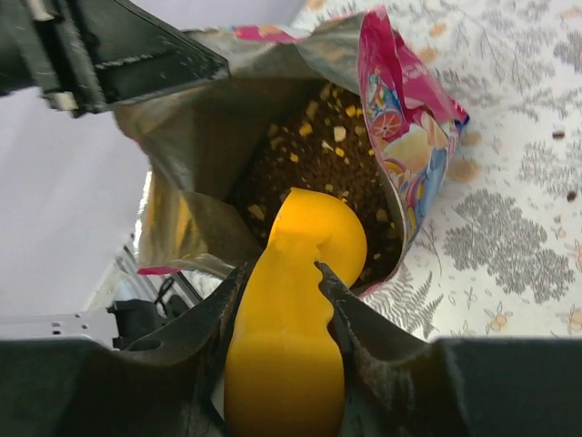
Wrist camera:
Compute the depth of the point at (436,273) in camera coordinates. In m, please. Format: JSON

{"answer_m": 0.426}

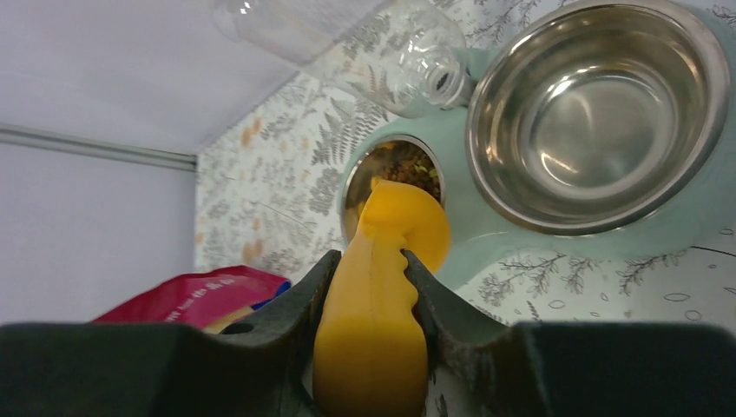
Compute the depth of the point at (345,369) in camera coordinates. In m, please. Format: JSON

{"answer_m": 0.073}

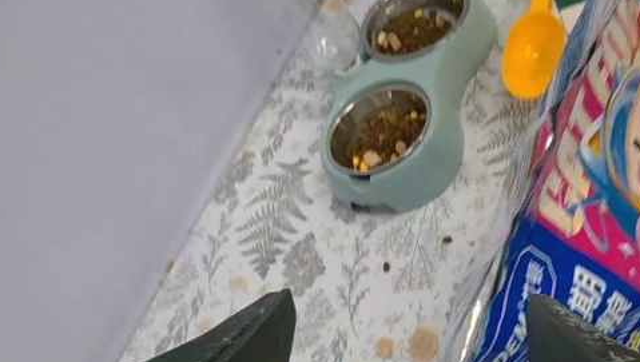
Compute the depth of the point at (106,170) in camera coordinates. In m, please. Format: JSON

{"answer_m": 0.677}

